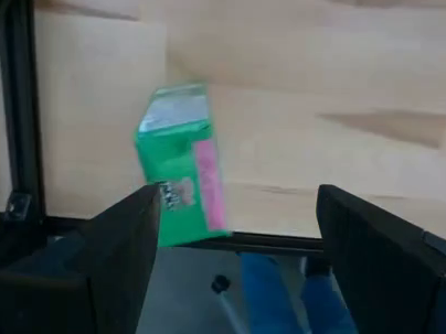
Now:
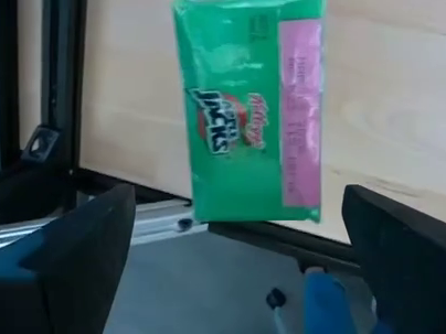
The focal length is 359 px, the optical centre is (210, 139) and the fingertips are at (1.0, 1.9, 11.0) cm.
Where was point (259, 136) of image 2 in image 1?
[190, 198]
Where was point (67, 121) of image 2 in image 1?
[34, 184]
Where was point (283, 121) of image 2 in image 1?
[201, 189]
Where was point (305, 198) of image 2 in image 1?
[219, 225]
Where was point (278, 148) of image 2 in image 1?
[201, 202]
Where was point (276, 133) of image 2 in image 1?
[199, 196]
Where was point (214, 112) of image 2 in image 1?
[165, 190]
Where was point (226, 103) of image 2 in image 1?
[171, 185]
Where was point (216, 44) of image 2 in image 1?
[162, 160]
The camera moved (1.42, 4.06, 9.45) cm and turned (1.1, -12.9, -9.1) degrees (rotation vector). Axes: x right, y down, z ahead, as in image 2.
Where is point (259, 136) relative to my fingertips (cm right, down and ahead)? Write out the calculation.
In image 1: (190, 198)
Lens distortion: small
Corrected for the turn = (190, 198) rotated by (-1.1, 12.9, 9.1) degrees = (261, 208)
Disparity in y = 208 - 136 = 72 px
Pixels from centre = 208 - 139 = 69 px
Depth = (focal length * move down - pixels from centre * move ahead) / disparity = (359 * 4.06 - 69 * 9.45) / 72 = (1457.54 - 652.05) / 72 = 805.49 / 72 = 11.2 cm
Right of the camera = (x - centre x) * depth / focal length = (259 - 210) * 11.2 / 359 = 1.5 cm
Down from the camera = (y - centre y) * depth / focal length = (136 - 139) * 11.2 / 359 = -0.1 cm
From the fingertips = (right, down, depth) - fingertips = (1.5, -0.1, 11.2) - (1.0, 1.9, 11.0) = (0.5, -2.0, 0.2) cm
Is that point where the fingertips would close? maybe
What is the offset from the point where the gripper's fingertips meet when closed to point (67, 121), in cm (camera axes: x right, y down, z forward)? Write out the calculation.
In image 1: (34, 184)
Lens distortion: small
Corrected for the turn = (34, 184) rotated by (-1.1, 12.9, 9.1) degrees = (120, 167)
Disparity in x = 120 - 67 = 53 px
Pixels from centre = 120 - 210 = -90 px
Depth = (focal length * move right - pixels from centre * move ahead) / disparity = (359 * 1.42 - (-90) * 9.45) / 53 = (509.78 - (-850.5)) / 53 = 1360.28 / 53 = 25.7 cm
Right of the camera = (x - centre x) * depth / focal length = (67 - 210) * 25.7 / 359 = -10.2 cm
Down from the camera = (y - centre y) * depth / focal length = (121 - 139) * 25.7 / 359 = -1.3 cm
From the fingertips = (right, down, depth) - fingertips = (-10.2, -1.3, 25.7) - (1.0, 1.9, 11.0) = (-11.2, -3.2, 14.7) cm
Is that point where the fingertips would close? no
